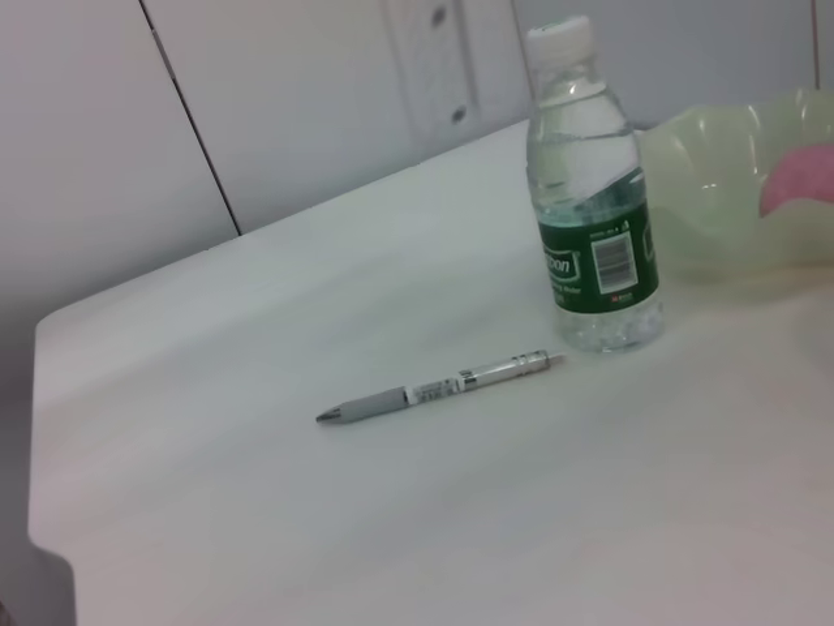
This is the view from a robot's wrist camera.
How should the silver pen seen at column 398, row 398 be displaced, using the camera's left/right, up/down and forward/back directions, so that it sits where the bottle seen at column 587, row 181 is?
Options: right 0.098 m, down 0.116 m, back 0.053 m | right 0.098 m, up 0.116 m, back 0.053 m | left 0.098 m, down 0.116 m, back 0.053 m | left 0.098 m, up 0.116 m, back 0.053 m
right 0.098 m, up 0.116 m, back 0.053 m
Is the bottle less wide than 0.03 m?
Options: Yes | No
No
